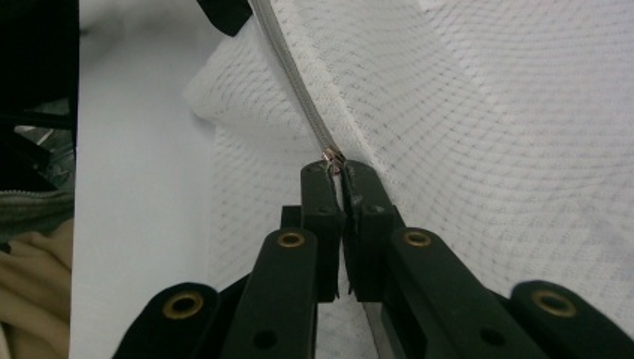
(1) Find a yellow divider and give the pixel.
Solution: This photo doesn't show any yellow divider.
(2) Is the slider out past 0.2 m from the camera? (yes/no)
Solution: no
